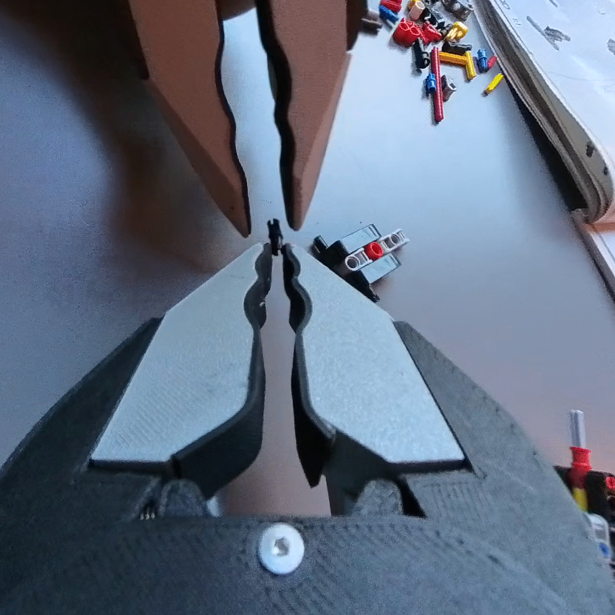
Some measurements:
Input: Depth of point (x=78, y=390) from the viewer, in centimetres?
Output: 7.4 cm, roughly.
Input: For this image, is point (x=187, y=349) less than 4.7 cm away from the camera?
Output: No
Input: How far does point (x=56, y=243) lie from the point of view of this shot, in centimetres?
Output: The camera is 14.0 cm from point (x=56, y=243).
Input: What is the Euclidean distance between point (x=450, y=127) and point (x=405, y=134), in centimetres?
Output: Best guess: 3.7 cm.
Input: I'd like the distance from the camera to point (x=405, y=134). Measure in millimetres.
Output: It's about 227 mm away.
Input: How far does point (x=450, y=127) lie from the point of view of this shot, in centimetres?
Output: Somewhere near 24.2 cm.
